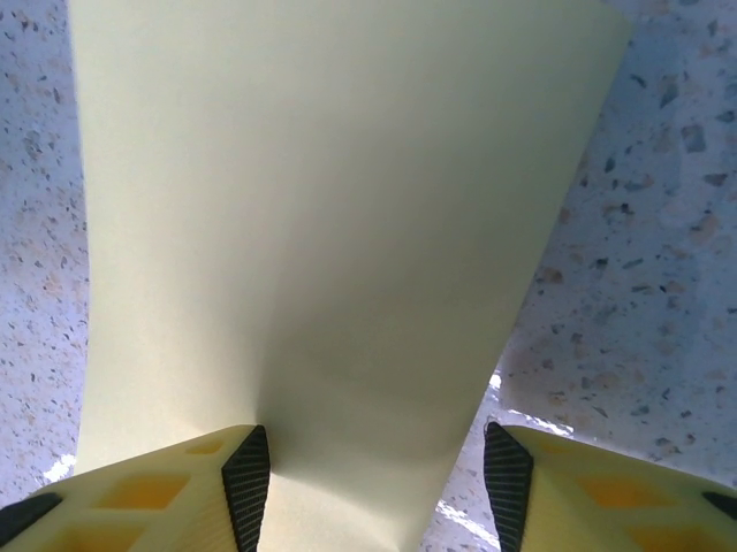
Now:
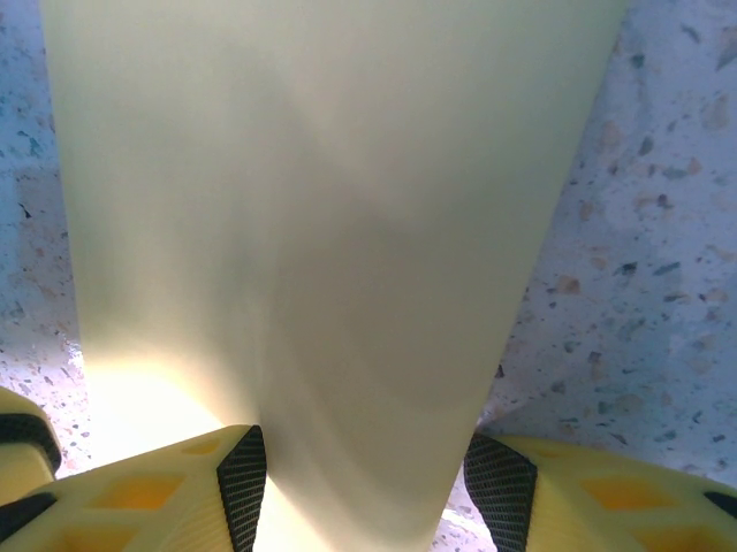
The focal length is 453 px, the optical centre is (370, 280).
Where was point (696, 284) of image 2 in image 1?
[657, 277]
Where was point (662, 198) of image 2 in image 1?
[625, 206]
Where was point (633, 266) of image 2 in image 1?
[605, 261]
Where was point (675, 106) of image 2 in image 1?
[630, 134]
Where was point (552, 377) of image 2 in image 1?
[542, 355]
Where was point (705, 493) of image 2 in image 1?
on the gripper
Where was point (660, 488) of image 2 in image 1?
on the gripper
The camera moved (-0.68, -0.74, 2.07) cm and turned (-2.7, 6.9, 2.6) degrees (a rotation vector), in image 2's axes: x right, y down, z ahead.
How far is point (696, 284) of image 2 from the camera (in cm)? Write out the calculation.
Same point in image 1: (657, 277)
Lens distortion: small
Without the rotation = (657, 277) rotated by (2.7, -6.9, -2.6) degrees = (585, 245)
Disparity in x = 585 - 696 = -111 px
Pixels from centre = 585 - 370 = 215 px
Depth = (focal length × move right - pixels from centre × move ahead) / disparity = (453 × (-0.68) - 215 × 2.07) / (-111) = (-308.04 - 445.05) / (-111) = -753.09 / (-111) = 6.8 cm
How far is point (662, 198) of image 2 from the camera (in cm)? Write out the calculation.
Same point in image 1: (625, 206)
Lens distortion: small
Without the rotation = (625, 206) rotated by (2.7, -6.9, -2.6) degrees = (556, 179)
Disparity in x = 556 - 662 = -106 px
Pixels from centre = 556 - 370 = 186 px
Depth = (focal length × move right - pixels from centre × move ahead) / disparity = (453 × (-0.68) - 186 × 2.07) / (-106) = (-308.04 - 385.02) / (-106) = -693.06 / (-106) = 6.5 cm
